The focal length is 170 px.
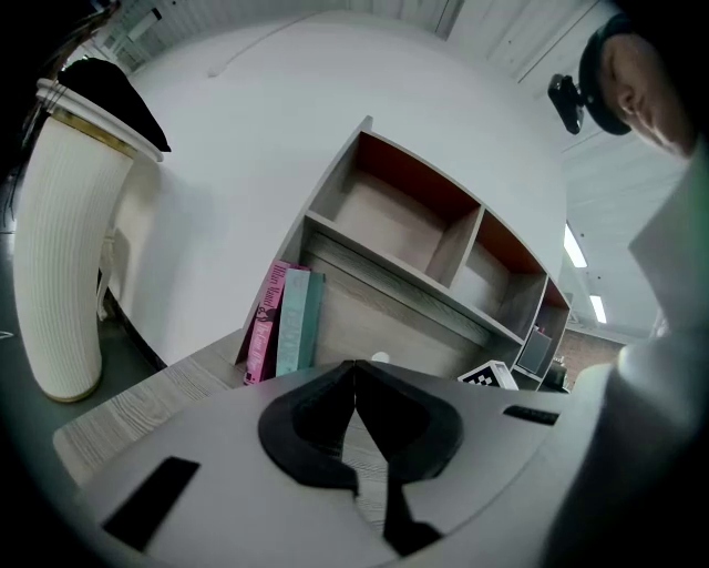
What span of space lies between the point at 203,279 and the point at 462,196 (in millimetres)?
700

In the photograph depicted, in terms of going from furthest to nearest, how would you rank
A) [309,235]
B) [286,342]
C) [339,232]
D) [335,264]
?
[335,264], [309,235], [339,232], [286,342]

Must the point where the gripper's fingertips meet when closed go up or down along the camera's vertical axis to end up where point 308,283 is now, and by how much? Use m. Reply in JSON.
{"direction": "up", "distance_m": 0.050}

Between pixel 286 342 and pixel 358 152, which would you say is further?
pixel 358 152

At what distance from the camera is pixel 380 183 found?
1.333 ft

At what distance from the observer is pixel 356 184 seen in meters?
0.404

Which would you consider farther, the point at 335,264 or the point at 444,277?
the point at 335,264

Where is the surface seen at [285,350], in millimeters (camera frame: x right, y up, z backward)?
(-107, -109, -242)

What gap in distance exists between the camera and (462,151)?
1.352ft

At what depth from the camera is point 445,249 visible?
37.1 centimetres

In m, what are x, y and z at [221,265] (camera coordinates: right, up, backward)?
(-0.366, 0.042, -0.392)

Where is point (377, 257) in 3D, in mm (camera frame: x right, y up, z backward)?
(47, 45, -320)

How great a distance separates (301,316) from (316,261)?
193mm

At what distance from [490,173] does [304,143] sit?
612 millimetres

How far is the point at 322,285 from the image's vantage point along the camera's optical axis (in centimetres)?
40.4

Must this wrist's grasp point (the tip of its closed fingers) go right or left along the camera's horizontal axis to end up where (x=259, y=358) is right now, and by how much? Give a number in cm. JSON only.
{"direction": "left", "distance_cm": 16.6}

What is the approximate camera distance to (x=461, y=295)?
0.431 m

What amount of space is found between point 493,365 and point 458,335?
0.816 ft

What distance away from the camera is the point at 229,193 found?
385 mm

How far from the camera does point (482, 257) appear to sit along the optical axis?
42.9cm

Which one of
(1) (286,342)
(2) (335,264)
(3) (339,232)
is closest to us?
(1) (286,342)

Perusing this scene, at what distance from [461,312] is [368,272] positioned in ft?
0.875

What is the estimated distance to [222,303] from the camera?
1.299 ft

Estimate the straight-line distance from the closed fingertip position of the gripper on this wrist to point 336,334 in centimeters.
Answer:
32.2

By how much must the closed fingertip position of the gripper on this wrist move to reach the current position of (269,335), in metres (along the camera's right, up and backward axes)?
(-0.144, -0.036, -0.139)

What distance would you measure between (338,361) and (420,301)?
0.266 m

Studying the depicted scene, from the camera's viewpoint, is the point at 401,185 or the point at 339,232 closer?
the point at 339,232
